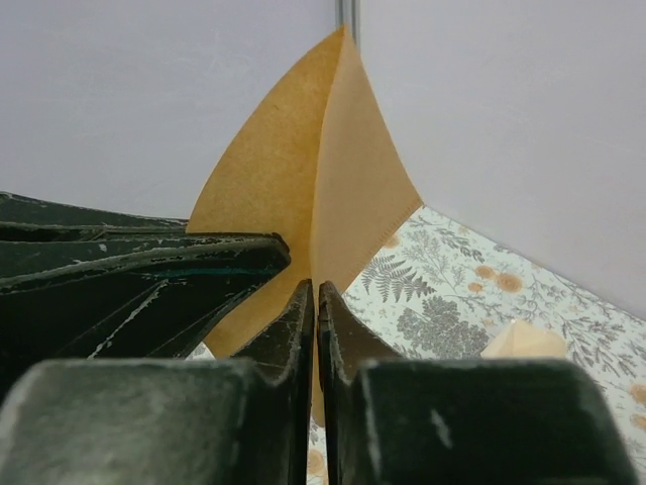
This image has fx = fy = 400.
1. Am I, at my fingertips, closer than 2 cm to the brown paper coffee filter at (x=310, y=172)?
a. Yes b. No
b
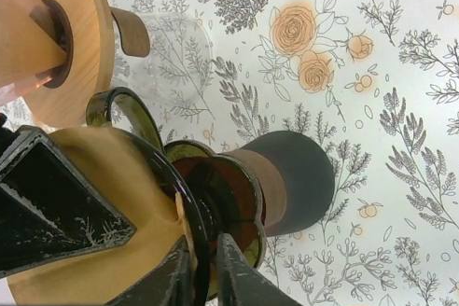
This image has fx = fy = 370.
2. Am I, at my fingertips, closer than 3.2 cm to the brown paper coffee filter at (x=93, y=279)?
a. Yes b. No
b
